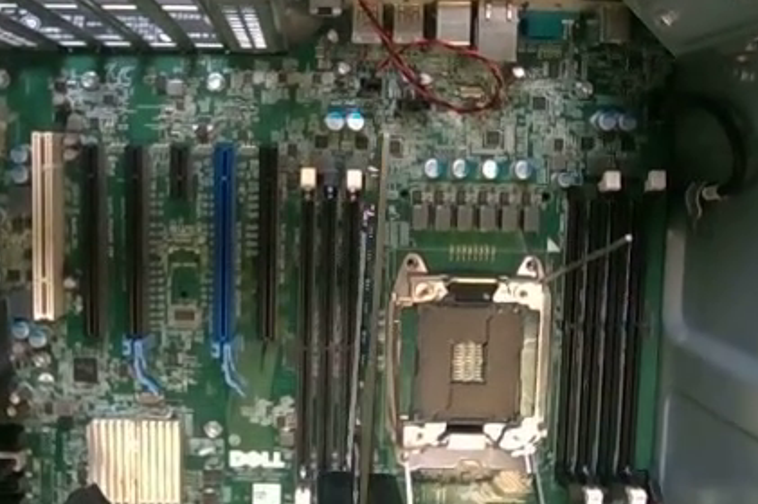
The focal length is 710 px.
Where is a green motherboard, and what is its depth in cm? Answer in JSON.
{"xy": [240, 215], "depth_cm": 33.5}
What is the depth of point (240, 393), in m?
0.34
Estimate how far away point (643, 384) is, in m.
0.34
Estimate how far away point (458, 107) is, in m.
0.33
